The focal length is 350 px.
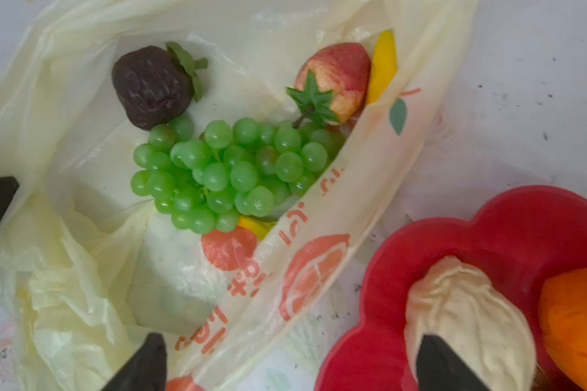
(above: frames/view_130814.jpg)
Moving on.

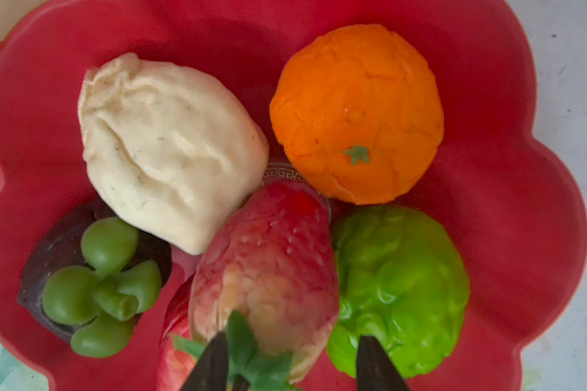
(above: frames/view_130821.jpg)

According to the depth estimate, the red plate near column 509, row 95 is 0.14 m from the camera.
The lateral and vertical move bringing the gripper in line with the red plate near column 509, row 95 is 0.09 m to the right and 0.04 m up.
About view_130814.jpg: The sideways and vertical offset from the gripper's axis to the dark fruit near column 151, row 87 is 0.10 m to the left and 0.01 m up.
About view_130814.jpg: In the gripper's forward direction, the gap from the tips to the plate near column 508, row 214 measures 0.12 m.
